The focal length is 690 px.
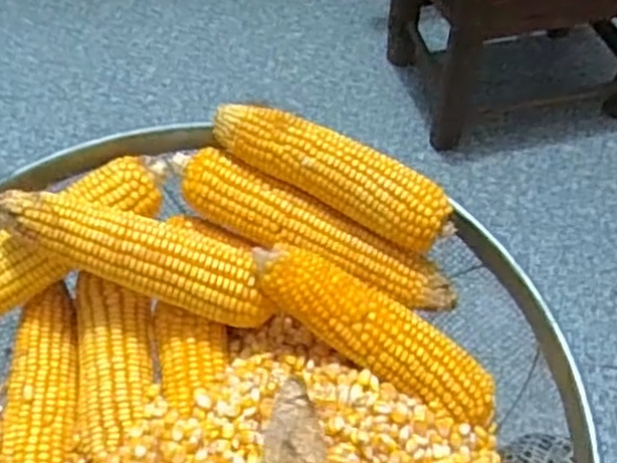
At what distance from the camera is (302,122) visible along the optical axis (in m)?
0.521

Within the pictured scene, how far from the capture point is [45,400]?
1.603ft

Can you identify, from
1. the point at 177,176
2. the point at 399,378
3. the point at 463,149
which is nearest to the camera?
the point at 399,378

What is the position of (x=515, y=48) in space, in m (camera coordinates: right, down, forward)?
(0.361, -0.319, 1.202)

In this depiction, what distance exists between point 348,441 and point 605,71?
99.3cm

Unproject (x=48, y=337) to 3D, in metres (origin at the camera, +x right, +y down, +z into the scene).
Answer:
(-0.197, 0.081, 0.517)

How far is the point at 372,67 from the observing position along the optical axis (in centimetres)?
122.2

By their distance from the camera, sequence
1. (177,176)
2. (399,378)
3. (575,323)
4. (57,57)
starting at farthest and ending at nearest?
(57,57), (575,323), (177,176), (399,378)

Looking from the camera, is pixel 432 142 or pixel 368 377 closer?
pixel 368 377

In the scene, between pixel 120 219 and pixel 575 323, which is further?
pixel 575 323

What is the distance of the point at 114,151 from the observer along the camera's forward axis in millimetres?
564

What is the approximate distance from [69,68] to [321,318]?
0.921 meters

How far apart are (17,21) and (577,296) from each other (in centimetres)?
108.3

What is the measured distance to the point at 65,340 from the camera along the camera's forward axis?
1.707ft

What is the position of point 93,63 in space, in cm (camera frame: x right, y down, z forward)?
(-38.1, -29.8, 121.5)

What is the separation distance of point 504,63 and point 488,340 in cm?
53.5

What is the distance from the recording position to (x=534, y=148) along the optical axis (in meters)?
1.109

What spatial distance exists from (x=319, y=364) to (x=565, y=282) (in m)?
0.591

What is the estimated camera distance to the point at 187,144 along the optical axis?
56.9 cm

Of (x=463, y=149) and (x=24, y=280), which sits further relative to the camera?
(x=463, y=149)

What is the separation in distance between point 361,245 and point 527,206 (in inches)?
23.79

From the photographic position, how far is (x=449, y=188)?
42.37 inches

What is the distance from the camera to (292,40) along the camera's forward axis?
49.59 inches
